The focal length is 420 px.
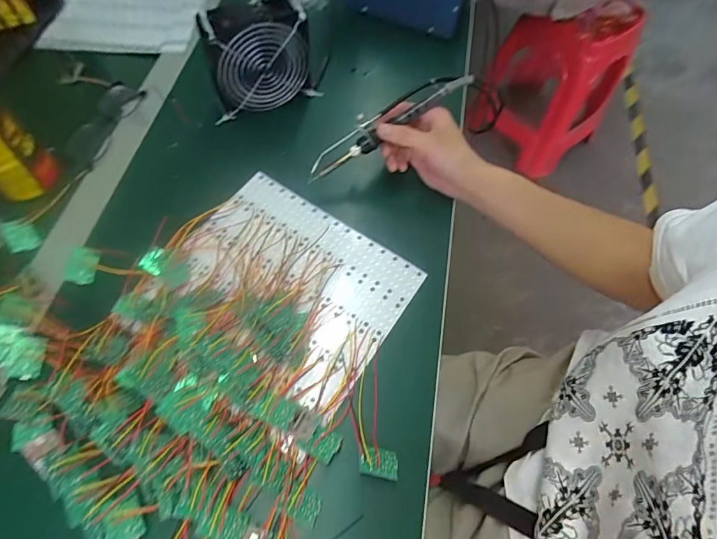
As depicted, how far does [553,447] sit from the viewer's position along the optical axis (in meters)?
0.412

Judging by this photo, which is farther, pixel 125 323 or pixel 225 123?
pixel 225 123

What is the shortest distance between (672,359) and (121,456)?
1.486ft

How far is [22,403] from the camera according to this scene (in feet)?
1.207

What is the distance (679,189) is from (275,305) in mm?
1849

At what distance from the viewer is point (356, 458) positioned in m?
0.368

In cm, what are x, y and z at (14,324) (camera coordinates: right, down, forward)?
(-33.1, 5.2, 40.5)

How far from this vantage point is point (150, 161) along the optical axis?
2.074 feet

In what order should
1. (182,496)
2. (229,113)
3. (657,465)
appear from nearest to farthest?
1. (657,465)
2. (182,496)
3. (229,113)

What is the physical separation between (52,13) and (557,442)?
2.879 ft

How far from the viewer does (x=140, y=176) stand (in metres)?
0.651

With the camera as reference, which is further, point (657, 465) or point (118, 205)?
point (118, 205)

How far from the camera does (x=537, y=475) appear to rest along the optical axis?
0.448m

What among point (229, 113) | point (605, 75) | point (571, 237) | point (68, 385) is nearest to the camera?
point (68, 385)

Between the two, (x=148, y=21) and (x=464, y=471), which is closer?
(x=464, y=471)

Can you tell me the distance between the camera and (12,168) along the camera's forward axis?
0.460 meters

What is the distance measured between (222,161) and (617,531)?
2.050ft

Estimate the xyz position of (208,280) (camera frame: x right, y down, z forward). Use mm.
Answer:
(-157, 12, 443)

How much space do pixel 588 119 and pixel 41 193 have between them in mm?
1690

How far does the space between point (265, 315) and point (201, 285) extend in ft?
0.289

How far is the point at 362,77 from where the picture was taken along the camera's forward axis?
62.6 cm

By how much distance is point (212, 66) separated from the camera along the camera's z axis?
1.605 feet

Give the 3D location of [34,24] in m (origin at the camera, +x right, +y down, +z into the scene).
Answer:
(-0.478, -0.361, 0.622)
